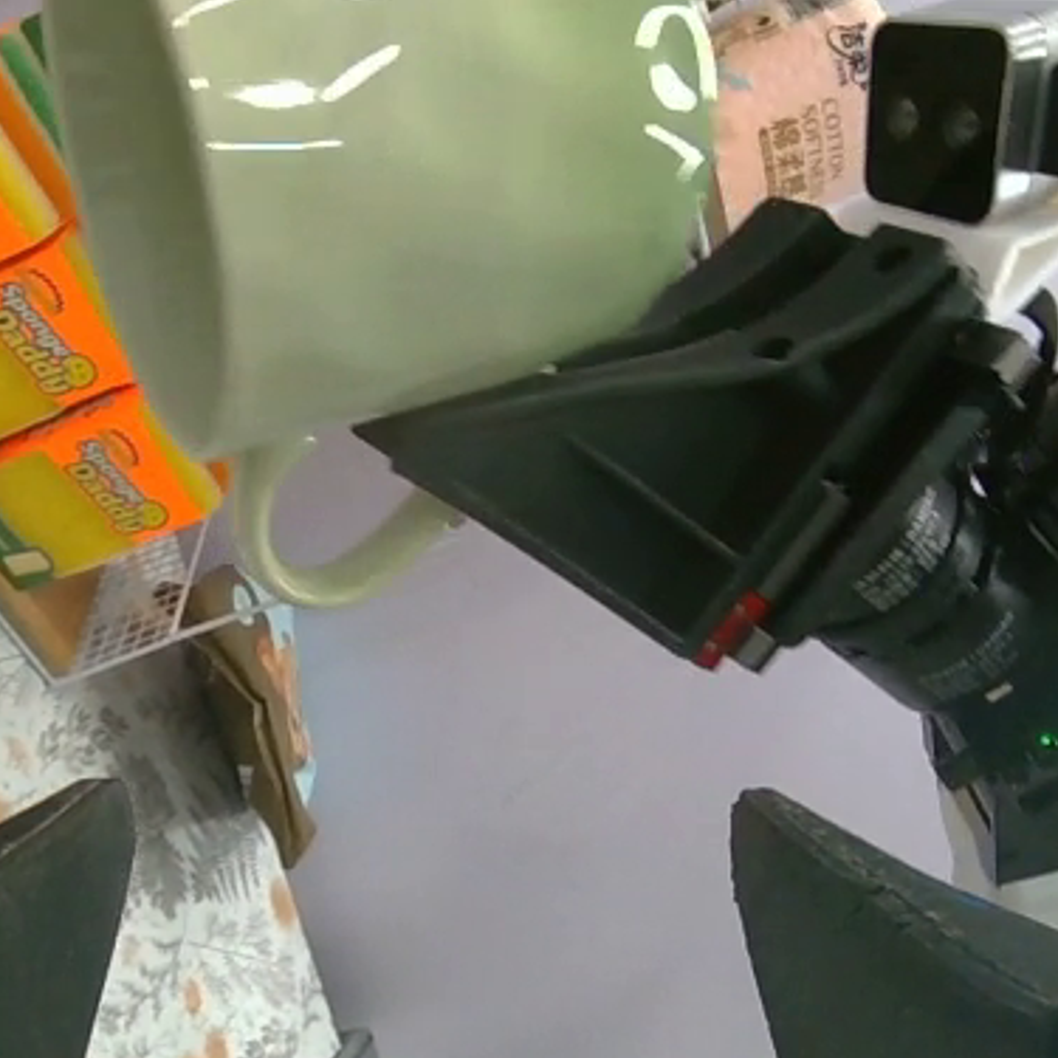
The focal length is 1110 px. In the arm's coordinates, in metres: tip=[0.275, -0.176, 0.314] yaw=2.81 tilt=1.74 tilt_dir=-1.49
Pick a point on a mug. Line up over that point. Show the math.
Mug: at (368, 201)
Where the gripper would land: left of the picture
Error right in the picture: about -0.072 m (measured parallel to the ground, though from here the point appears right of the landing spot)
Error up in the picture: about 0.035 m
Picture right, in the arm's axes = (cos(yaw), sin(yaw)) = (cos(2.81), sin(2.81)) = (-0.946, 0.326)
Picture up, in the arm's axes = (-sin(yaw), cos(yaw)) = (-0.326, -0.946)
Move = error right * picture right + error up * picture up = -0.072 * (-0.946, 0.326) + 0.035 * (-0.326, -0.946) = (0.057, -0.057) m
Goal = tip + move = (0.275, -0.176) + (0.057, -0.057) = (0.332, -0.233) m
Distance to move = sqrt(0.057^2 + (-0.057)^2) = 0.081 m
Lined up to begin with (within 0.02 m)? 0.081 >= 0.02, so no
